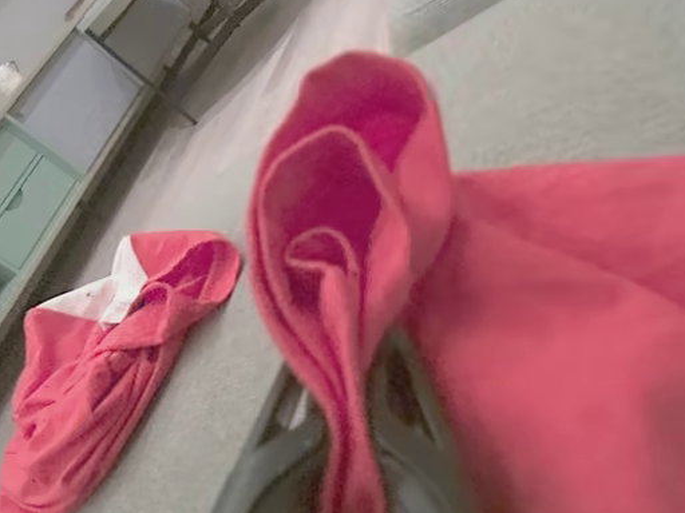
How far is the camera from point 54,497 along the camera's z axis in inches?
13.77

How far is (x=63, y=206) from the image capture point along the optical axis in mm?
2237

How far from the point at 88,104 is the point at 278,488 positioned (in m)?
2.582

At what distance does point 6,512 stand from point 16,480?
0.034 meters

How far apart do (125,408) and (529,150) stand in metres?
0.245

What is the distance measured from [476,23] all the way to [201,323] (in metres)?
0.229

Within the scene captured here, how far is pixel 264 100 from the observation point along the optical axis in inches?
75.68

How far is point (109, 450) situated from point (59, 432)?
31 mm

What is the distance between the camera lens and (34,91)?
227.7 centimetres

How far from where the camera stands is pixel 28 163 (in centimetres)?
219.6

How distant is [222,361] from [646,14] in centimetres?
24.1

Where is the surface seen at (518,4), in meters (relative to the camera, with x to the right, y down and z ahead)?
(0.092, -0.132, 0.353)

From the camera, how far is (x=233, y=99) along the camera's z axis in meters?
2.163

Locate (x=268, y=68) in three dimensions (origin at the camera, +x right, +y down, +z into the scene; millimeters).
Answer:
(-232, -585, 2096)

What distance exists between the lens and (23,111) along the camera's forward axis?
2.231m

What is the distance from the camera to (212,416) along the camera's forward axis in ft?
1.009

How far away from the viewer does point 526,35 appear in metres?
0.319

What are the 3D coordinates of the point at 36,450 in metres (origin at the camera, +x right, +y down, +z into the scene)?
(-0.172, 0.110, 0.364)
